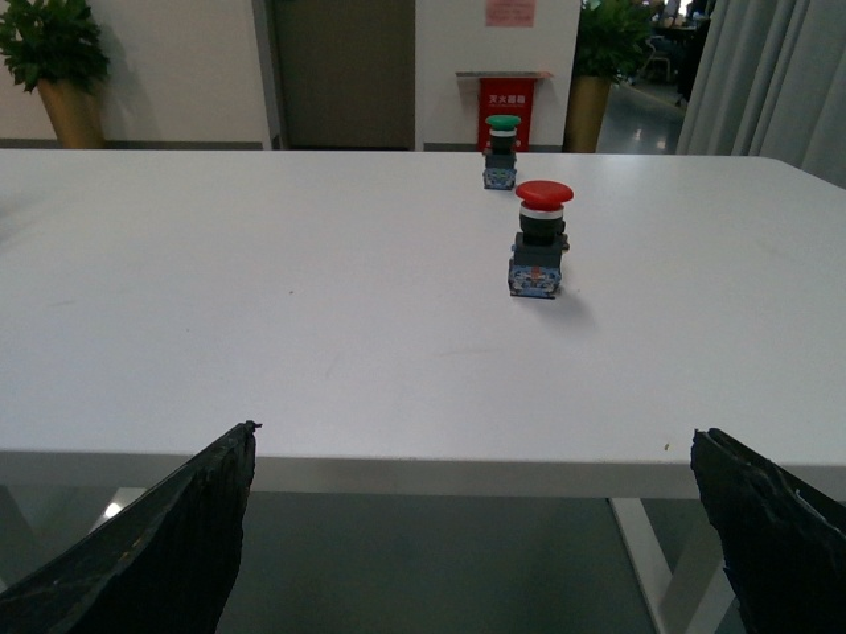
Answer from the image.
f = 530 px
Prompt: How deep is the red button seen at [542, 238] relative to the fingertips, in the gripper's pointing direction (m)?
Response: 0.25

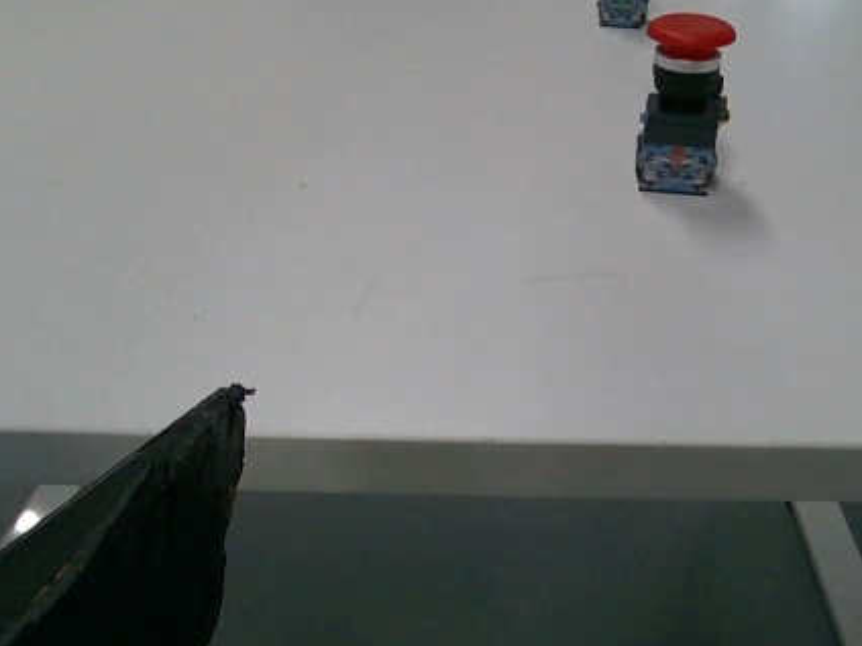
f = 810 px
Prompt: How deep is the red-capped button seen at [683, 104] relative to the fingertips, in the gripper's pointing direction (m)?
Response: 0.25

